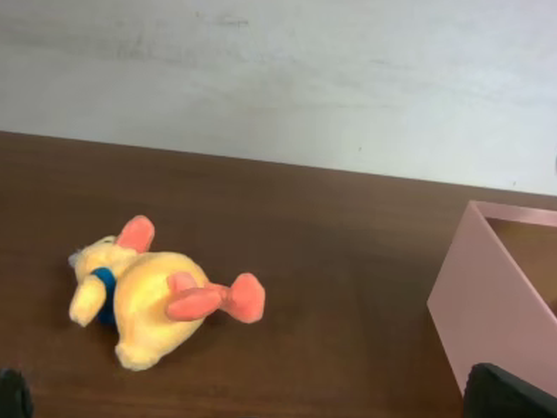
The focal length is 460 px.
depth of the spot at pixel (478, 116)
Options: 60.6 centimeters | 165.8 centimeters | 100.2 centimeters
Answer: 60.6 centimeters
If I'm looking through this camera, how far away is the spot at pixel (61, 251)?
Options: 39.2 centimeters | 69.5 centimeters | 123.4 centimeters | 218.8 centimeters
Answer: 39.2 centimeters
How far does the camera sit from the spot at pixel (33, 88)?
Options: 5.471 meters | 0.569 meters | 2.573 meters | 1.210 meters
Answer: 0.569 meters
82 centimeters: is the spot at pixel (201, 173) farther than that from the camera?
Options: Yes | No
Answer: No
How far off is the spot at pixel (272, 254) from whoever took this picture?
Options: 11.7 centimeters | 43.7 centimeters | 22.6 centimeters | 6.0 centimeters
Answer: 43.7 centimeters
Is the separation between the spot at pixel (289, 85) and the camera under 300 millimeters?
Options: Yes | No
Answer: No
